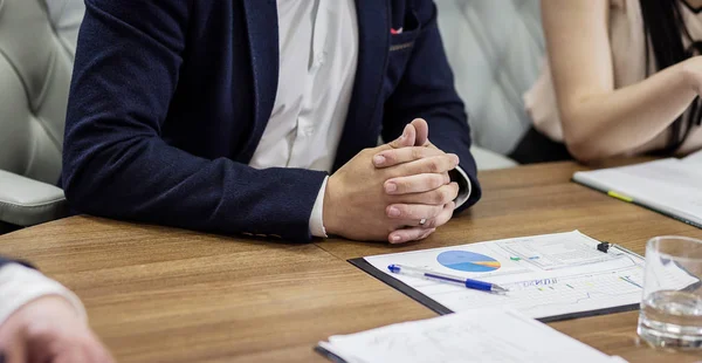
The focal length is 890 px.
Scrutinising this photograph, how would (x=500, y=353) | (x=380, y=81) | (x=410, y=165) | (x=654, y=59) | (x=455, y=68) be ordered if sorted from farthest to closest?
(x=455, y=68) > (x=654, y=59) > (x=380, y=81) > (x=410, y=165) > (x=500, y=353)

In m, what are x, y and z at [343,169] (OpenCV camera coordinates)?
(-0.01, -0.02, 1.20)

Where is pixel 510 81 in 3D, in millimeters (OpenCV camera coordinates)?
(418, -262, 2328)

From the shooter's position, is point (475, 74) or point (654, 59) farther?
point (475, 74)

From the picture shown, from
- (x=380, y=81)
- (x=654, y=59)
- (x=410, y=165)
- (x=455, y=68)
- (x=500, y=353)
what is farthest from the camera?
(x=455, y=68)

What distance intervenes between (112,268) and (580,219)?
0.69m

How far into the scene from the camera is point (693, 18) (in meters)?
1.76

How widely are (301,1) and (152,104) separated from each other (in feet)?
1.08

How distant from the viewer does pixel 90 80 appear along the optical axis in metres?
1.20

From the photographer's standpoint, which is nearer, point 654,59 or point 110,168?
point 110,168

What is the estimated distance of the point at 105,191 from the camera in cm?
120

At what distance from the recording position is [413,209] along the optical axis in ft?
3.83

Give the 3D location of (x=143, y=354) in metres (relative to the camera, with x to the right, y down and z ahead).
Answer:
(-0.19, 0.16, 0.82)

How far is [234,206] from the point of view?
116 cm

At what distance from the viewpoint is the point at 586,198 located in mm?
1455

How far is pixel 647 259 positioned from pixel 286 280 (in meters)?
0.40

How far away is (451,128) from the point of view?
154 cm

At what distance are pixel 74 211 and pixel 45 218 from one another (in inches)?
1.8

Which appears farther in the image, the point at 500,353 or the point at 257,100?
the point at 257,100

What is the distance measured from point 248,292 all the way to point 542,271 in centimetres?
36

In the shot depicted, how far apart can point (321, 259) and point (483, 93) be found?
4.26 feet

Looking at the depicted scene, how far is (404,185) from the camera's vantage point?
1.16 m

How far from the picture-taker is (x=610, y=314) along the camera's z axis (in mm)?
970
